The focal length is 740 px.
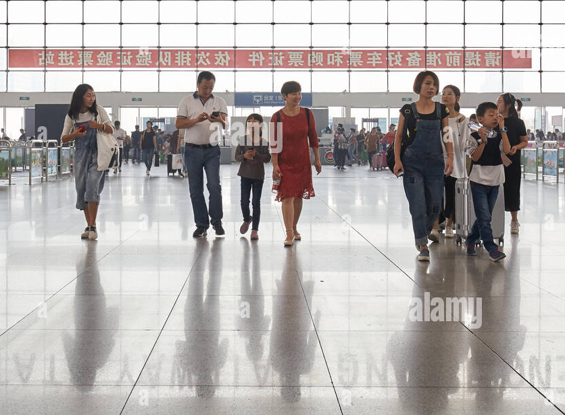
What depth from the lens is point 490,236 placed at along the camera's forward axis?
606 cm

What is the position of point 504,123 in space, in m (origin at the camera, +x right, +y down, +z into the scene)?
(2.19, -0.84, 7.36)

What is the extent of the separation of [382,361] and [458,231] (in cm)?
404

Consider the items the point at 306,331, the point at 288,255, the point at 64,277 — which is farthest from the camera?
the point at 288,255

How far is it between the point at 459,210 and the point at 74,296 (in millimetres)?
3840

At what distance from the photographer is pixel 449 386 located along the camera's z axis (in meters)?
2.84

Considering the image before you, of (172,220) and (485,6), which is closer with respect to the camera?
(172,220)

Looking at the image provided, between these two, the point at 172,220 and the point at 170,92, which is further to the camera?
the point at 170,92

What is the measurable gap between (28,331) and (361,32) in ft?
89.7

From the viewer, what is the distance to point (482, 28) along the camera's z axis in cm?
2913

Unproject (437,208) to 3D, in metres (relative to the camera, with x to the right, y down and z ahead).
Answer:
(1.31, 0.00, 6.31)

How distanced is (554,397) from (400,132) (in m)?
3.67

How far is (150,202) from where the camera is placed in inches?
459

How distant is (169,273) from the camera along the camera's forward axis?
5.24 meters

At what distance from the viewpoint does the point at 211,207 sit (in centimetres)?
746

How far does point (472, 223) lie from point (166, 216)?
4145 millimetres

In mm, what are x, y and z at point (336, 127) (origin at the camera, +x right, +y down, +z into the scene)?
(2123, -3127, 28903)

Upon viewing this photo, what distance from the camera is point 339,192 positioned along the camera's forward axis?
47.3ft

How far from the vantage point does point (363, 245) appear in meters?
6.83

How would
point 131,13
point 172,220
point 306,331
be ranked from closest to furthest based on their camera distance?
point 306,331, point 172,220, point 131,13

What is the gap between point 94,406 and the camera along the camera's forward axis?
256cm

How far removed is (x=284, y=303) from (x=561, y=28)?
92.8 feet

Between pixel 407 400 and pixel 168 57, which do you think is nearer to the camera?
pixel 407 400
